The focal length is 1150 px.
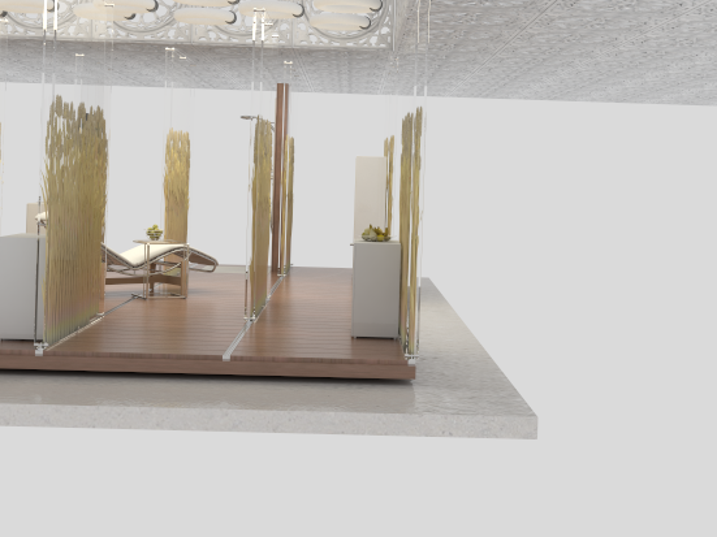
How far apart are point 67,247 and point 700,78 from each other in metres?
10.9

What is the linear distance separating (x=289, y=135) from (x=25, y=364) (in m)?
6.56

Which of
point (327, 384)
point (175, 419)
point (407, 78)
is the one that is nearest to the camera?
point (175, 419)

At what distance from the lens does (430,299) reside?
13.5m

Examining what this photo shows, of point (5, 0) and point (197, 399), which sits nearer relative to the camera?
point (197, 399)

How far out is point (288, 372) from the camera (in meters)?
7.81

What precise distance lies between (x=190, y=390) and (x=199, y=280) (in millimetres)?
5933

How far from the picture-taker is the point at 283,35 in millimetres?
13980

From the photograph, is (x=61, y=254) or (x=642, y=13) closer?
(x=61, y=254)

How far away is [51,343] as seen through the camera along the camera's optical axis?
26.2ft

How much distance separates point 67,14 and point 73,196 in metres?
1.32

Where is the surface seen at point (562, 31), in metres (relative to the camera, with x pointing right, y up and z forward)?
(2.10, 2.43, 11.69)

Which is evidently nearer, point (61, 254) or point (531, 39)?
point (61, 254)

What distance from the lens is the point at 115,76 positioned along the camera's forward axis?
1901 centimetres

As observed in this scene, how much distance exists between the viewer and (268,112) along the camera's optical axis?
10.3 meters

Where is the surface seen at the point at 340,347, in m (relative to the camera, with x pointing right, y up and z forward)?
(-0.13, -0.57, 8.34)

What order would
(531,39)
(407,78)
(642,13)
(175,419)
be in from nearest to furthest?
(175,419) → (407,78) → (642,13) → (531,39)

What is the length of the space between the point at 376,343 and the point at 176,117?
5478mm

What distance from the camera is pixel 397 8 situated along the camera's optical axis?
520 inches

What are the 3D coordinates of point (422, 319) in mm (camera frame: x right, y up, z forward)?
(637, -503, 11574)

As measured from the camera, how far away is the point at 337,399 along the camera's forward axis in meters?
7.27

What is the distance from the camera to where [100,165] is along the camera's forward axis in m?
9.26

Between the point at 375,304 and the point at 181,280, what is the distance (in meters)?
3.38
